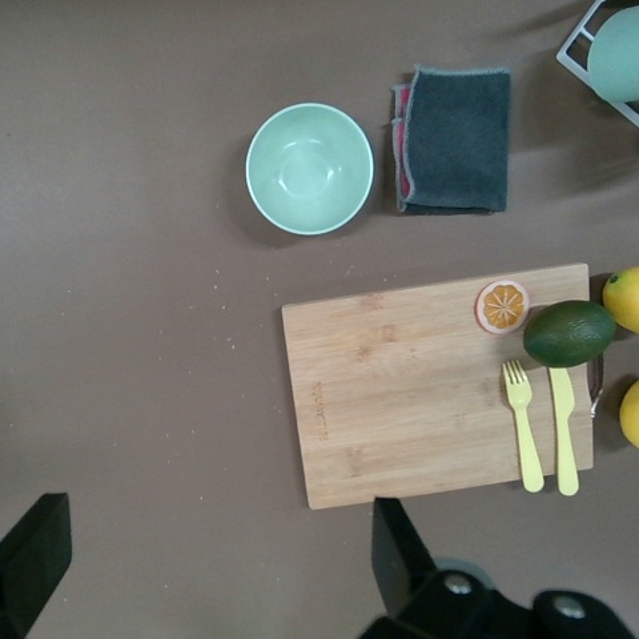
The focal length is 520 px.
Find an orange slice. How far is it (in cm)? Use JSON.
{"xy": [503, 300], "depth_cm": 54.5}
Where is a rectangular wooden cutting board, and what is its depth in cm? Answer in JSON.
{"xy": [404, 413], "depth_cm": 57.1}
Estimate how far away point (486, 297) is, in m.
0.545
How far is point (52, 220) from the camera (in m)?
0.541
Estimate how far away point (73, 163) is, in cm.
53.0
